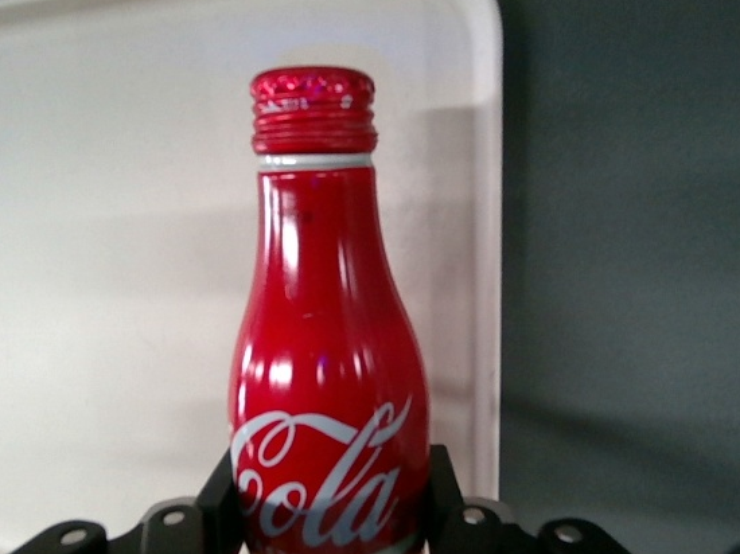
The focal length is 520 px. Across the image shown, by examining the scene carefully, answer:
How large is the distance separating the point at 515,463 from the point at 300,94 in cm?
14.7

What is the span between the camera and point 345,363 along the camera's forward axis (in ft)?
0.366

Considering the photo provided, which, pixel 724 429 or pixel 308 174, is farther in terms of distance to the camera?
pixel 724 429

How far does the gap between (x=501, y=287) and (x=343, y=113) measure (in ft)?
0.296

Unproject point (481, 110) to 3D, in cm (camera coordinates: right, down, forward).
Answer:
(3.5, -5.3, 16.7)

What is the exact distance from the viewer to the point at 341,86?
0.109 m

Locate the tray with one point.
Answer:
(88, 240)

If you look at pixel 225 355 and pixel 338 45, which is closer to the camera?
pixel 338 45

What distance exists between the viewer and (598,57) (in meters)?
0.156

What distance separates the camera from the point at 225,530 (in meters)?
0.118

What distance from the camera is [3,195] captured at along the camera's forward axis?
0.747 feet

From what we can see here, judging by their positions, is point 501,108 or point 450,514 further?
point 501,108

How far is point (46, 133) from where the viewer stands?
0.215 metres

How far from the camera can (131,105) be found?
0.202m

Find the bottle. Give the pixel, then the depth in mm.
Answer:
[330,400], 111 mm

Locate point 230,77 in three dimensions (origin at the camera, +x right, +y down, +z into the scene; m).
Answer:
(-0.051, -0.072, 0.189)

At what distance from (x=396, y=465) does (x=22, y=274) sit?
8.10 inches

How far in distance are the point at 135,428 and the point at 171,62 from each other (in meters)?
0.157

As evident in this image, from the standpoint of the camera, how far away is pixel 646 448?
172mm
